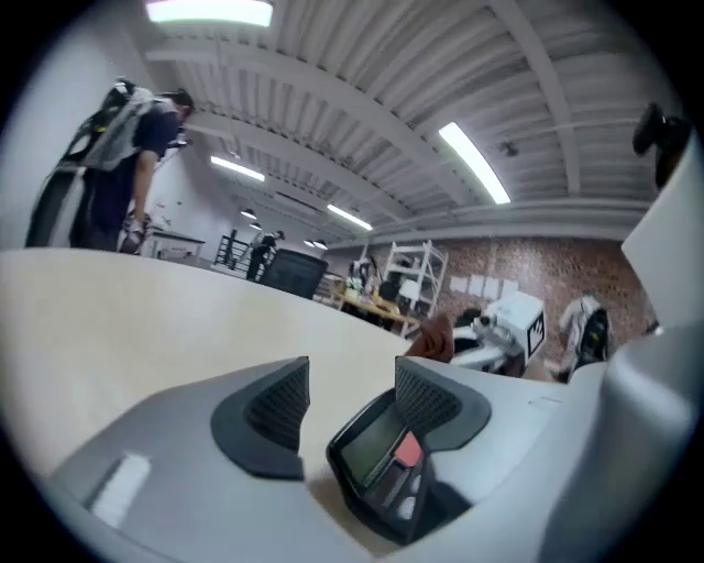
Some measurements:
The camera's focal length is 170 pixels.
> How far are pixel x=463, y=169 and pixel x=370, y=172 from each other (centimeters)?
Around 172.2 cm.
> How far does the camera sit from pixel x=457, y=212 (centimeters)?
Around 254.0 cm.
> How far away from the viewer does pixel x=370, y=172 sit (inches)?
Around 116.6 in.
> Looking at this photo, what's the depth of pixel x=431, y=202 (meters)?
Around 3.206 m.
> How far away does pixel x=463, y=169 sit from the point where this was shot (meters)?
Around 2.003 m.
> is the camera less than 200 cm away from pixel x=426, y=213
No.
